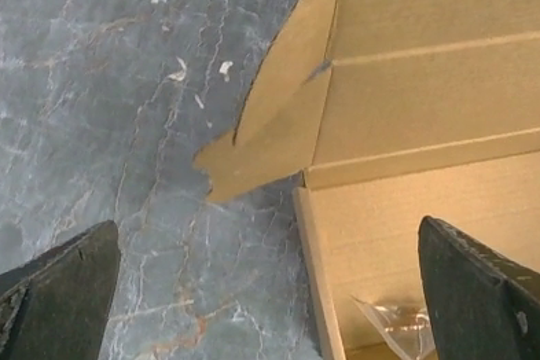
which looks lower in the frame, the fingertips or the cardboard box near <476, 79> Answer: The fingertips.
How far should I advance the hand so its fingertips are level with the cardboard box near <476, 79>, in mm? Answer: Approx. 50 mm.
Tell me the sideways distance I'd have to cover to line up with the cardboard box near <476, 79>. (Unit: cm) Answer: Right by 6.7 cm.
